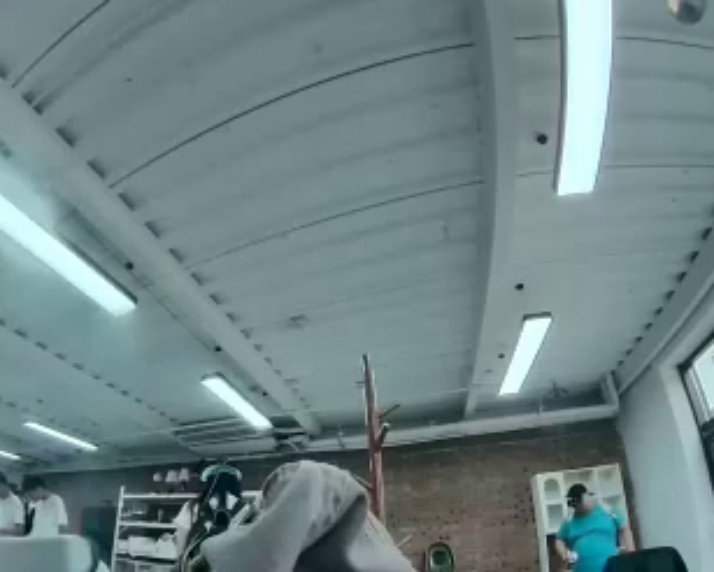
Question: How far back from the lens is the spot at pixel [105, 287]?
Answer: 1.72 m, roughly.

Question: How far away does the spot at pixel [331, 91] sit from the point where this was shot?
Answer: About 1.61 m.

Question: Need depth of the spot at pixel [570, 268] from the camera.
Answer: 2.59 m, roughly.

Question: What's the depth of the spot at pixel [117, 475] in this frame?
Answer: Approximately 4.15 m.

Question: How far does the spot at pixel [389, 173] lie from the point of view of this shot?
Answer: Around 1.96 m.

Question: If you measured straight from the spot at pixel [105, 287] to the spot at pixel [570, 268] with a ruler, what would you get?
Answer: 3.07 m or so.

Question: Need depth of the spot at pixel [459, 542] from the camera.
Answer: Estimated at 3.33 m.

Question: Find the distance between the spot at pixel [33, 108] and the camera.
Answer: I'd estimate 1.26 m.

